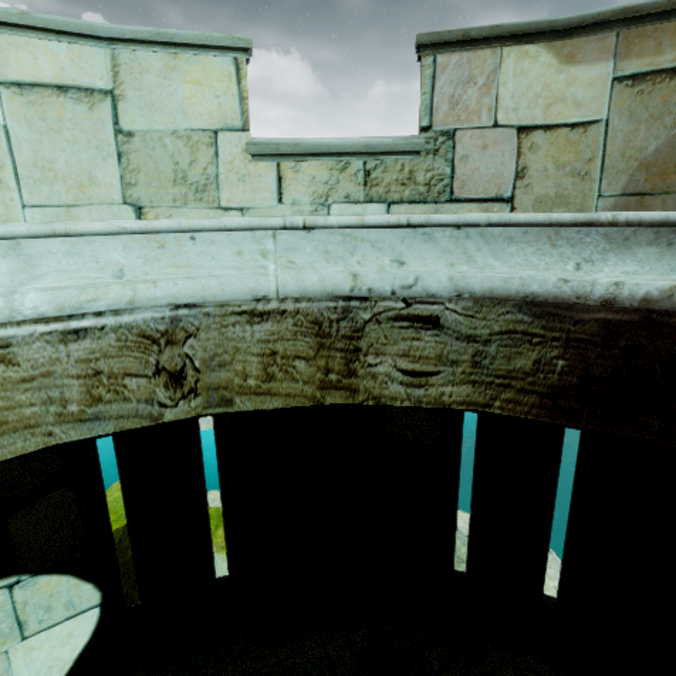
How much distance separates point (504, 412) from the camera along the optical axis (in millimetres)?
1550

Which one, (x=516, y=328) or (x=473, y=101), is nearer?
(x=516, y=328)

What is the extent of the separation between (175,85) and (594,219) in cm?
354

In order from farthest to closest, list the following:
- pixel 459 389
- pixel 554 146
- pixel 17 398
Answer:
pixel 554 146, pixel 459 389, pixel 17 398

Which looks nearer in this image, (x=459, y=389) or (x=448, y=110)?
(x=459, y=389)

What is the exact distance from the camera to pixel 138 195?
3.79 metres

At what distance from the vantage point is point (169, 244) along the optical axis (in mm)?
1466

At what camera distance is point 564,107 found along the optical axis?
3.59 m

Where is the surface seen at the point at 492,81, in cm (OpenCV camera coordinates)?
(125, -208, 369)

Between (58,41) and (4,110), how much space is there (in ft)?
2.09

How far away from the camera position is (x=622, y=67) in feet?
11.0

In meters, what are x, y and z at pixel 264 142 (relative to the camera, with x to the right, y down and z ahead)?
(-0.63, -1.67, 3.89)

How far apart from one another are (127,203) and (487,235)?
3304mm

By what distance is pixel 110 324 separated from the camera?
139 cm

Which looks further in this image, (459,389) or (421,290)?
(459,389)

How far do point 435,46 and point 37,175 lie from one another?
3.29 metres

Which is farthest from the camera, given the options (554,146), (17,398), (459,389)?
(554,146)

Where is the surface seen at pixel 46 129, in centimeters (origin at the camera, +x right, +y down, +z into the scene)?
(-219, -156, 338)

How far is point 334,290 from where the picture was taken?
1.49m

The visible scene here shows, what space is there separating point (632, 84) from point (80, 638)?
6796 mm

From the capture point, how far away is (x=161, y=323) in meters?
1.45

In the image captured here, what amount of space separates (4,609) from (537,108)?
6.19 metres

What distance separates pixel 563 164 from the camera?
12.1ft
